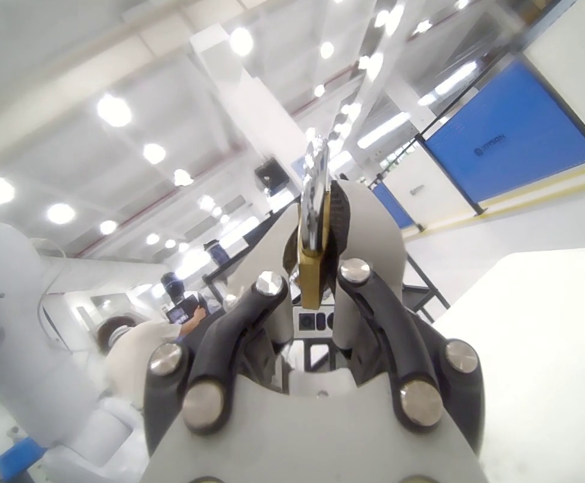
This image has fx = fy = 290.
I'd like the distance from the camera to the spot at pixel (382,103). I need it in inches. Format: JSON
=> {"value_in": 207.6}
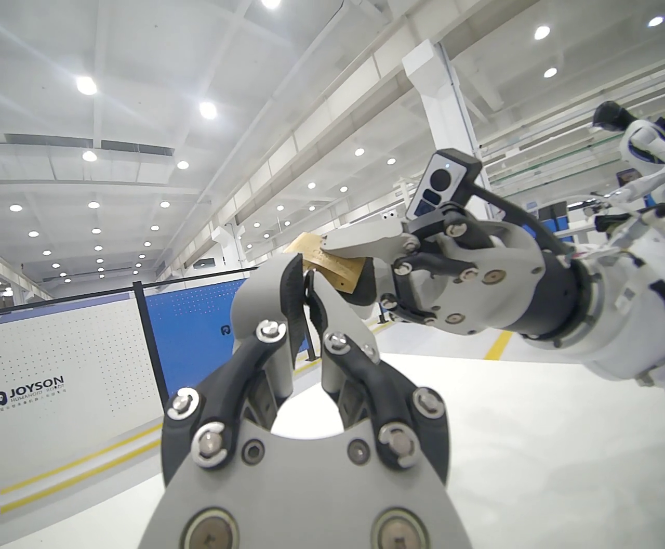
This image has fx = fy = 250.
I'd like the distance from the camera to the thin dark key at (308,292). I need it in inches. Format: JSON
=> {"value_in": 5.1}
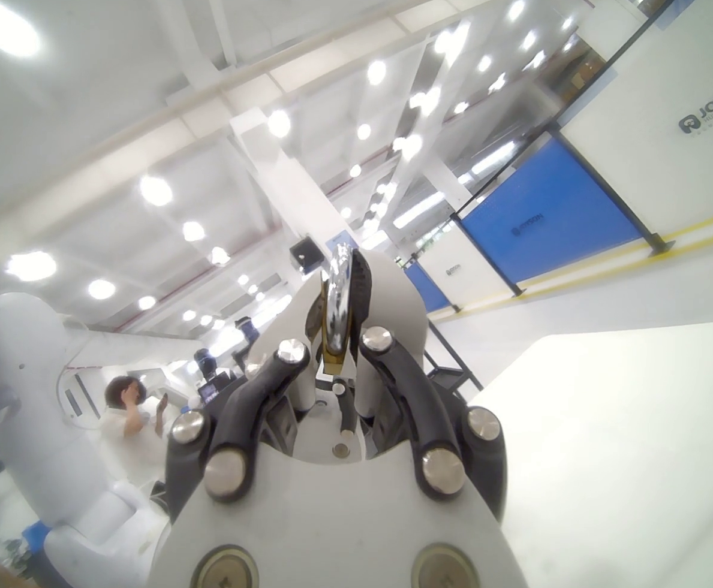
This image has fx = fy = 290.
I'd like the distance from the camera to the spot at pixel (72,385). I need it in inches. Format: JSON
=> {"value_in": 146.3}
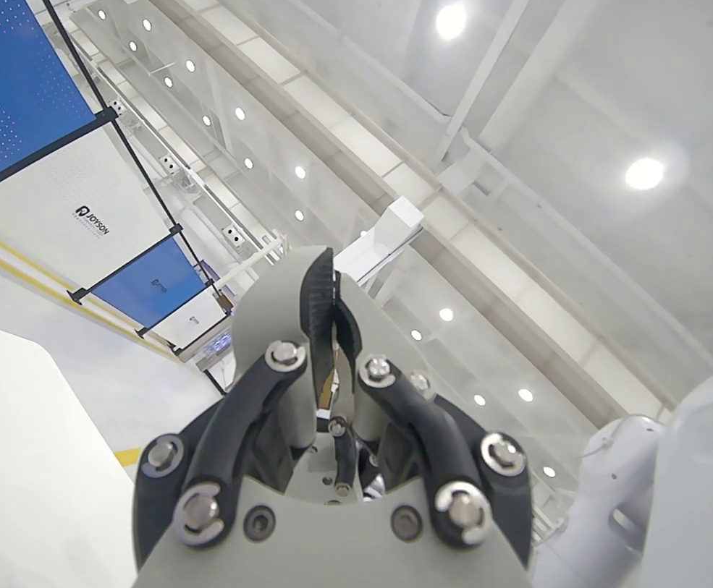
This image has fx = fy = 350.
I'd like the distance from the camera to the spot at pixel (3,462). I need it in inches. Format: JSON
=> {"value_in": 12.7}
